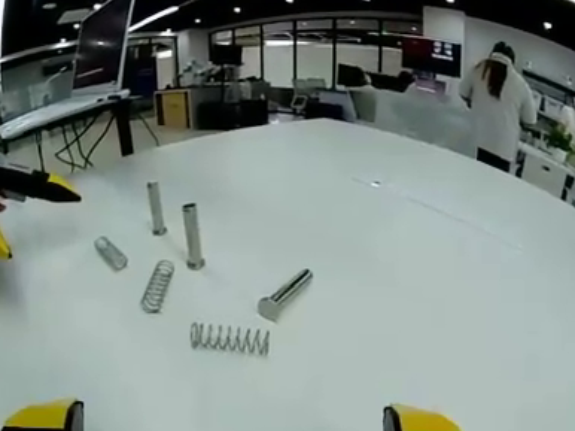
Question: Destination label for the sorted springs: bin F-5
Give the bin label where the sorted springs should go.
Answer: F-5

Question: How far is the spot at pixel x=343, y=225 to the spring seen at x=230, y=337 (centimetres)? A rough figure will do.
Answer: 21

Question: What's the distance to the spring seen at x=230, y=337 from the camera position (centimetres)? A rough figure will do.
Answer: 20

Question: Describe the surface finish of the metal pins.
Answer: smooth and shiny

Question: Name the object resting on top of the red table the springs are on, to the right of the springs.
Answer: the table is white, not red; a metal pin

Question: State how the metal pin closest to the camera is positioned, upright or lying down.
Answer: lying down

Question: Please give distance of the spot at pixel x=298, y=38 from the spot at pixel x=329, y=73. I need it in centimetres. A rough figure will do.
Answer: 93

